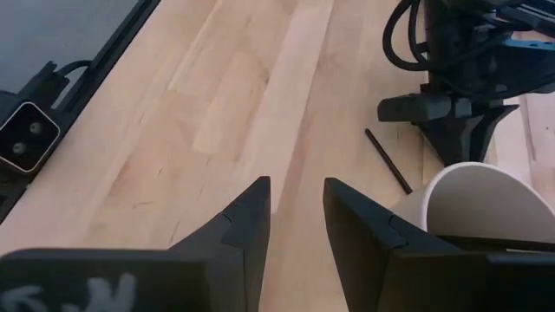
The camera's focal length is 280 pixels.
**Relative to the gripper, how far over to the left or right is the cup at (473, 208), in cm? Count right as positive.**
+11.2

**Determine if the end effector, advanced 3 centimeters along its pointing direction, would still be short of the cup at (473, 208).**
yes

**Going by the picture from the wrist, should the gripper shift up or shift down to point at the cup at (473, 208)?**
down

